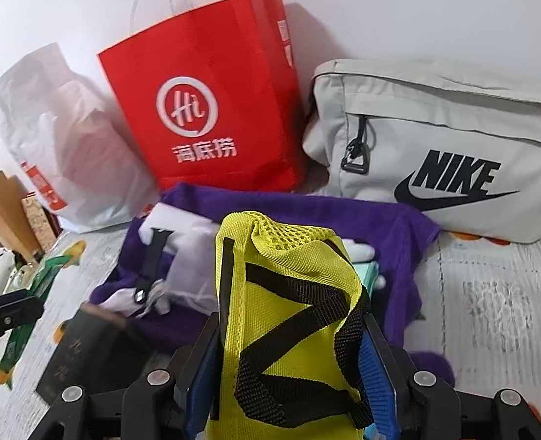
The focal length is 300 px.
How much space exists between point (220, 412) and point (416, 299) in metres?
0.22

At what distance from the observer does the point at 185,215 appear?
363 mm

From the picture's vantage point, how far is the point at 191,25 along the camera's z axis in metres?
0.28

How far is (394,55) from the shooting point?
0.35 meters

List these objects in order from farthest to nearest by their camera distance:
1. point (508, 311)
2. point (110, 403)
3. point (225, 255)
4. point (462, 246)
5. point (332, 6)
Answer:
1. point (332, 6)
2. point (462, 246)
3. point (508, 311)
4. point (225, 255)
5. point (110, 403)

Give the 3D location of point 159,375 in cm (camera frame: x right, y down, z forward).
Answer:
(-3.2, 4.3, 7.3)

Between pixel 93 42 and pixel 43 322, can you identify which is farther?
pixel 93 42

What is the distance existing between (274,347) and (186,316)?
0.23 metres

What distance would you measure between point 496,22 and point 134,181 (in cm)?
60.2

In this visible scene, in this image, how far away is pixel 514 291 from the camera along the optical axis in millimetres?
229

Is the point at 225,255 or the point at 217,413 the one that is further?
the point at 225,255

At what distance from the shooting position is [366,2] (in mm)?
313

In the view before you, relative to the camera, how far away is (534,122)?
0.22m

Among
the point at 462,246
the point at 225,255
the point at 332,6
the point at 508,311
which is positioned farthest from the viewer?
the point at 332,6

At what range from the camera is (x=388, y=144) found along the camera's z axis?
0.29m

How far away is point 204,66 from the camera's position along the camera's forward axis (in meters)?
0.31

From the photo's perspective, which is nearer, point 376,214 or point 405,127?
point 405,127

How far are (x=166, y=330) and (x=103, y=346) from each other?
66mm

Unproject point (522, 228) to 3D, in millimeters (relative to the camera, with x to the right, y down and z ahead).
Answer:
(287, 4, 257)

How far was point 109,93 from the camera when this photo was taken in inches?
18.73

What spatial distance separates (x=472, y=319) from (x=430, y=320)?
4.3 cm

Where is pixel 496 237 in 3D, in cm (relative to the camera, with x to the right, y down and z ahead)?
(26.1, 1.5, 27.8)

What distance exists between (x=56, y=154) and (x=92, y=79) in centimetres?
21.3
